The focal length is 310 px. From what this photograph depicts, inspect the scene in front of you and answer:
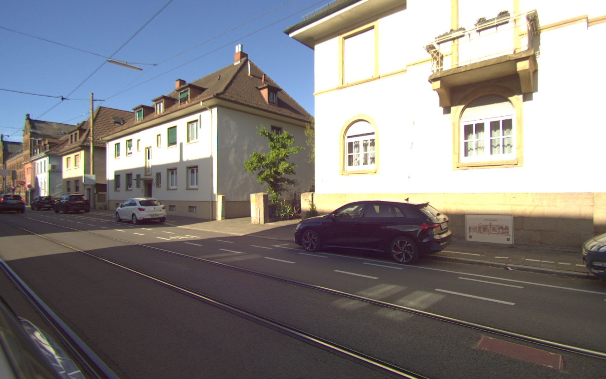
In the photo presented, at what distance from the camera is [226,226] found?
16466 millimetres

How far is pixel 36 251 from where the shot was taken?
28.6ft

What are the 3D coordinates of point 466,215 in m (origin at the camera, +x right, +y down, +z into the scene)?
(5.00, 0.79, 9.36)

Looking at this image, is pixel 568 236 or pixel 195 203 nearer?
pixel 568 236

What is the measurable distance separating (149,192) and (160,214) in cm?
851

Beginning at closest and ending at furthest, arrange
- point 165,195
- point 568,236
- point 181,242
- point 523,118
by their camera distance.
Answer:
point 568,236, point 523,118, point 181,242, point 165,195

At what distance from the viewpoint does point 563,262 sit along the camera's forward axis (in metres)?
6.98

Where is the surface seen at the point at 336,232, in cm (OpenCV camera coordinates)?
(101, 114, 835)

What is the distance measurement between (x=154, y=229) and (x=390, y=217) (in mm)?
12361

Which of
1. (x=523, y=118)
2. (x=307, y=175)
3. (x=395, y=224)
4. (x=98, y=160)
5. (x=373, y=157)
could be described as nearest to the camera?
(x=395, y=224)

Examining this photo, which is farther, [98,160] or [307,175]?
[98,160]

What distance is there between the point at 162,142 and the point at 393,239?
20467mm

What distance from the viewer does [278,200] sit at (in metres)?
17.3

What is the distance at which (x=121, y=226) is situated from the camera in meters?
17.5

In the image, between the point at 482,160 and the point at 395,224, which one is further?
the point at 482,160

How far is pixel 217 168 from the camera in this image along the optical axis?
18544 mm

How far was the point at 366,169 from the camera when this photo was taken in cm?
1217

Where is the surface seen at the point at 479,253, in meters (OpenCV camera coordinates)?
(4.78, 1.66, 8.31)

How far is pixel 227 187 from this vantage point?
62.6 ft

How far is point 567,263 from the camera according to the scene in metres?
6.99

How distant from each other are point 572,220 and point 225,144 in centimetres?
1617

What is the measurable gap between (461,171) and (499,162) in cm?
102

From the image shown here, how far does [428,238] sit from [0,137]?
2818cm
